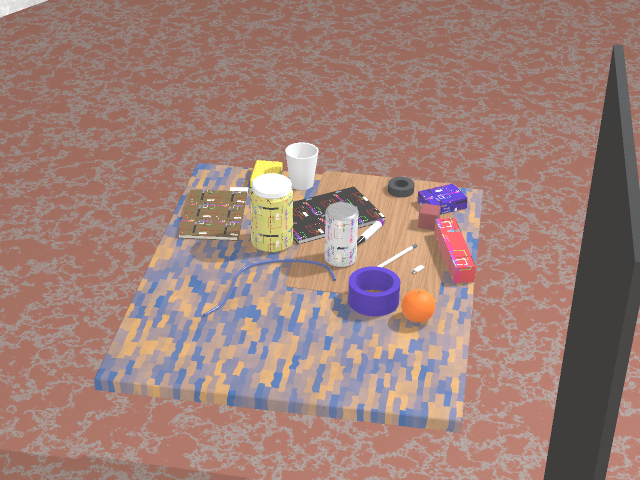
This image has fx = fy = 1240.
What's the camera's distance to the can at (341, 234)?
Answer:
The camera is 2.49 m from the can at (341, 234).
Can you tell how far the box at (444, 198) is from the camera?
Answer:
Estimated at 2.72 m.
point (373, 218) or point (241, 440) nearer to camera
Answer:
Point (373, 218) is nearer the lens.
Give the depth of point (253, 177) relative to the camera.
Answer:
About 2.79 m.
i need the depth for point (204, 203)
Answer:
Point (204, 203) sits about 2.72 m away.
